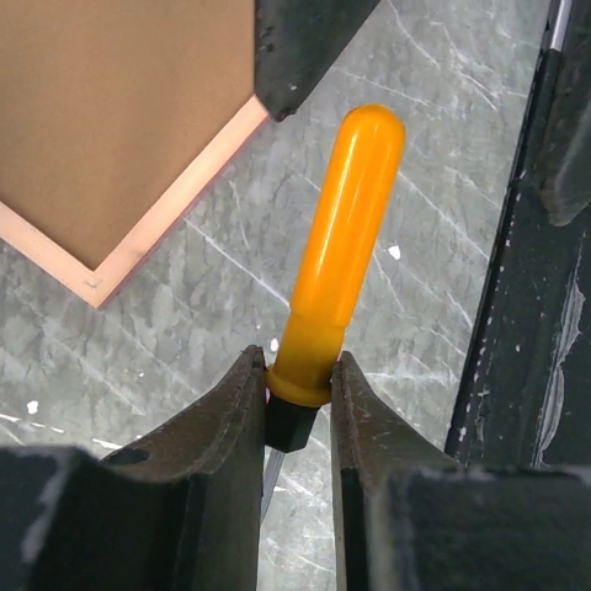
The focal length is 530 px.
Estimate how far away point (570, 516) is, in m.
0.03
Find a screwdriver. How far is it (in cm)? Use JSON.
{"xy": [368, 140], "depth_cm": 11.6}
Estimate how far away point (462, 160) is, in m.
0.40
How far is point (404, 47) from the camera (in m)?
0.39
